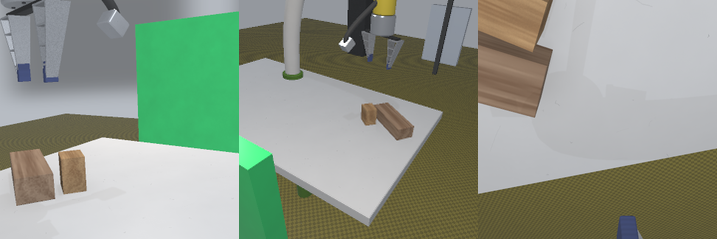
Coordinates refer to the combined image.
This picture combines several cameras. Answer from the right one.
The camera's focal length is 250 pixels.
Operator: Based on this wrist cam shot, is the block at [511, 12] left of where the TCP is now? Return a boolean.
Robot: true
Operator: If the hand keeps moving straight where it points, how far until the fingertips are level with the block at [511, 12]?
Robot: approximately 11.6 centimetres
